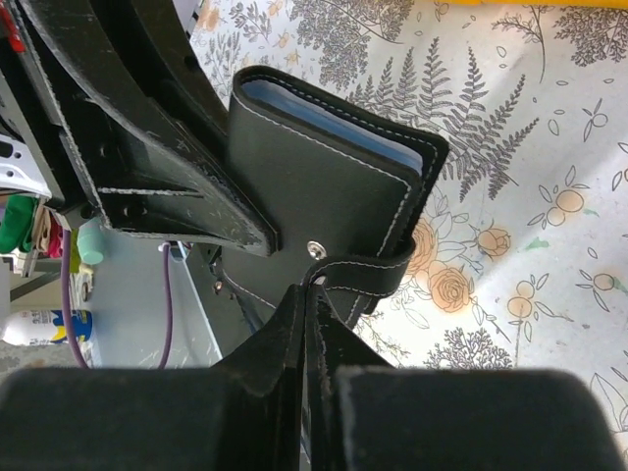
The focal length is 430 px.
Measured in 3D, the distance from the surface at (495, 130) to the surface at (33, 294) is 304 centimetres.
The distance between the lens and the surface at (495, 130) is 25 centimetres.
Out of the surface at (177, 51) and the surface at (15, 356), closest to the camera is the surface at (177, 51).
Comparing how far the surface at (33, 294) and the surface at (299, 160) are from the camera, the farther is the surface at (33, 294).
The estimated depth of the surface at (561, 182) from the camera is 22 centimetres.
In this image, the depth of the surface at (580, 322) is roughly 21 centimetres.
